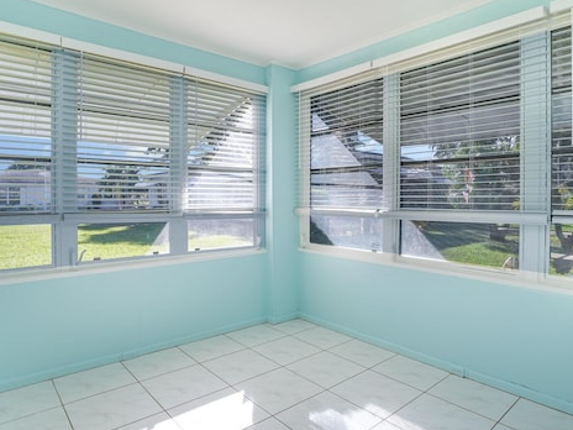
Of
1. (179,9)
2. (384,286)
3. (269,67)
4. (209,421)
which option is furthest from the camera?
(269,67)

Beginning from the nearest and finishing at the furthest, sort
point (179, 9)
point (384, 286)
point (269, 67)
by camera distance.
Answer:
point (179, 9), point (384, 286), point (269, 67)

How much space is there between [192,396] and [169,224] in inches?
56.6

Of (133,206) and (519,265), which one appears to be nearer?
(519,265)

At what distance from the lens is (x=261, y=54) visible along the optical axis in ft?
11.7

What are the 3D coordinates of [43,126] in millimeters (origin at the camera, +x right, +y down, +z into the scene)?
(-1735, -638, 2693)

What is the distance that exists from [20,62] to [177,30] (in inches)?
45.0

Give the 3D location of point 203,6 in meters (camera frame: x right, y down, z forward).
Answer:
(-0.60, -1.52, 2.65)

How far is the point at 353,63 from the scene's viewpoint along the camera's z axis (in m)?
3.40

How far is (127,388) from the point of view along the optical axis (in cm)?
262

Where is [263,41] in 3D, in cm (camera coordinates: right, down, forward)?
(-20, -156, 326)

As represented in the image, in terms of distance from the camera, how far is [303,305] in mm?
4011

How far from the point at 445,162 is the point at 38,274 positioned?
308 centimetres

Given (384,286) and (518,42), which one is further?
(384,286)

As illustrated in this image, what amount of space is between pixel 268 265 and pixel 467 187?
6.93ft

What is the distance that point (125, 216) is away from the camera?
3.04 metres

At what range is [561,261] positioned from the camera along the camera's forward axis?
2289 millimetres

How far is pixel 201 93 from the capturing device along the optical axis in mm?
3429

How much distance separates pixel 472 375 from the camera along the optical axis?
2640mm

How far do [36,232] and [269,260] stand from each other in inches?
80.0

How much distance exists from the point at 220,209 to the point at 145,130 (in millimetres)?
981

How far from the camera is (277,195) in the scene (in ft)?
12.7

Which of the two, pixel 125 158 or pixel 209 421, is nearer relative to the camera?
pixel 209 421
